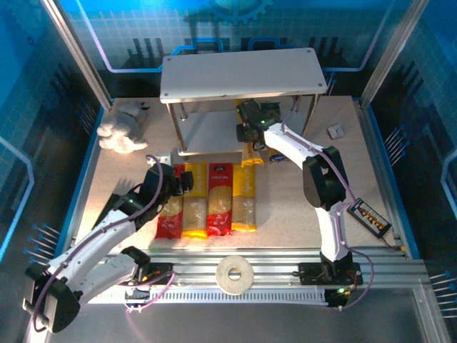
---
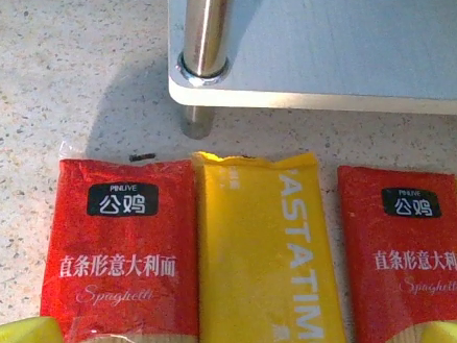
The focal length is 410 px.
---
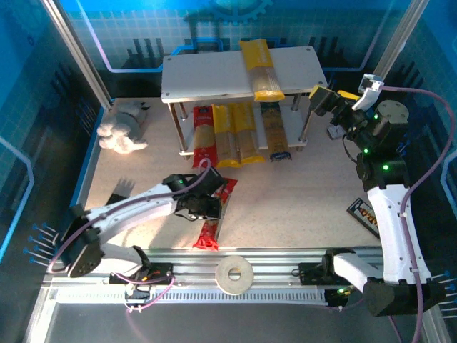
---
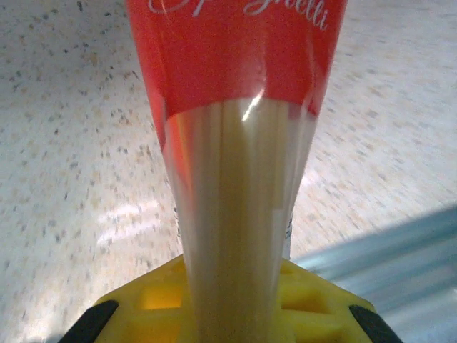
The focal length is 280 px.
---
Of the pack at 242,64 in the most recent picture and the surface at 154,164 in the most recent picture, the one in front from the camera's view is the pack at 242,64 in the most recent picture.
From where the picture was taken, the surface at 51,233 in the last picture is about 16 centimeters away.
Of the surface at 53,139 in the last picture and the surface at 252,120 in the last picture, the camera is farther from the surface at 53,139 in the last picture.
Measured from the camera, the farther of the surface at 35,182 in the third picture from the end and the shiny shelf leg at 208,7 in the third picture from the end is the surface at 35,182 in the third picture from the end.
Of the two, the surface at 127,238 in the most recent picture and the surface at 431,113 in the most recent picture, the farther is the surface at 431,113 in the most recent picture.
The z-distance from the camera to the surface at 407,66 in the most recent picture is 19 centimeters.
